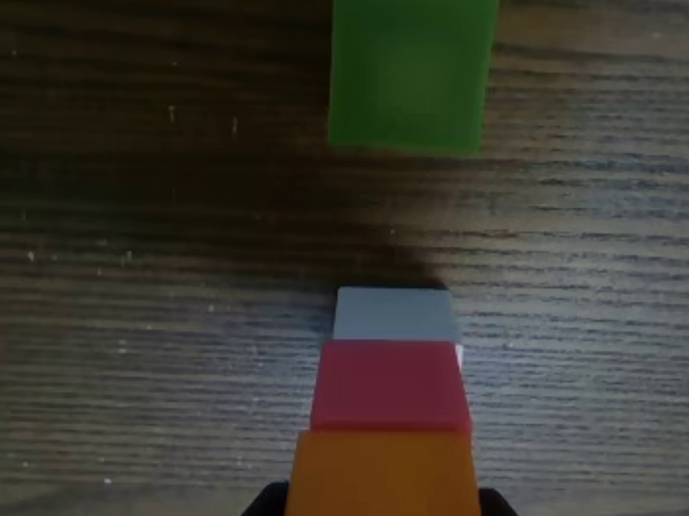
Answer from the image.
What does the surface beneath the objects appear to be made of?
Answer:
Wood, or a wood-grain material
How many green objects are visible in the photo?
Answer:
There is one green object visible.
Give the depth of the red cube at pixel <387, 387> relative to the camera.
Answer:
It's about 106 mm away.
How far apart are the red cube at pixel <387, 387> and the orange cube at pixel <377, 497> in real space, point to point?
Answer:
Approximately 27 mm.
How far is the point at <615, 14> away from the point at <44, 222>?
Answer:
Close to 127 mm.
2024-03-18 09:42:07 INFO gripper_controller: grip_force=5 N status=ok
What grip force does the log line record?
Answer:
The log line records a grip force of 5 N.
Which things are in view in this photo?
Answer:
The photo shows coloured blocks, a dark surface with a streaked grain, and two dark tips at the bottom edge.
How far does the camera sit from the orange cube at pixel <377, 497>?
Answer:
It's 81 mm away.
